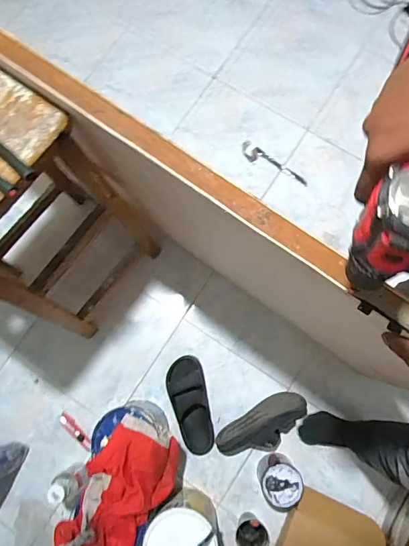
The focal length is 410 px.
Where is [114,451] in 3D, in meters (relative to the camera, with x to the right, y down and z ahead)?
(-0.227, 0.450, 1.028)

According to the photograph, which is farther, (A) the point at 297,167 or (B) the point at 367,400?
(A) the point at 297,167

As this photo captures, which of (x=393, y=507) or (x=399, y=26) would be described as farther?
(x=399, y=26)

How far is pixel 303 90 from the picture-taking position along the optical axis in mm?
1469

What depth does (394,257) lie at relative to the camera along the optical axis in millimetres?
293

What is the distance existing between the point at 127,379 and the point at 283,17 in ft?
4.635

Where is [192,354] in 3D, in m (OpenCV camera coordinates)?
(-0.039, 0.259, 1.297)

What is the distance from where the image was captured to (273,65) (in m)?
1.489

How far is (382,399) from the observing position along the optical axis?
1.170 m

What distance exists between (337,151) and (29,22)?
1229 millimetres

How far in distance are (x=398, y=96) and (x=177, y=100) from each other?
1.300 metres

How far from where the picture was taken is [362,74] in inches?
57.91

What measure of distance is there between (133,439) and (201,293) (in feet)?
1.550

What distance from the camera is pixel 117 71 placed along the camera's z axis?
1.491 meters

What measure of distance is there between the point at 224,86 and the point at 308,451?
1.261 meters

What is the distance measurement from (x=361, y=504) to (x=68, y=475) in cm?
83.6

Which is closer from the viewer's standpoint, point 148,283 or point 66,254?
point 66,254

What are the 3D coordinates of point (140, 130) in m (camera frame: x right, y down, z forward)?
(-0.088, -0.195, 0.558)

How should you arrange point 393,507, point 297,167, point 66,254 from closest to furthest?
point 66,254
point 393,507
point 297,167

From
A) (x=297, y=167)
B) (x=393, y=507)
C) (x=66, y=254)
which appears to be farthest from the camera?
(x=297, y=167)

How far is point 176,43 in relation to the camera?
1.530 meters

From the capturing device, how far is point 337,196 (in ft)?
4.523

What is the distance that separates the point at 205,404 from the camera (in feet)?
4.011
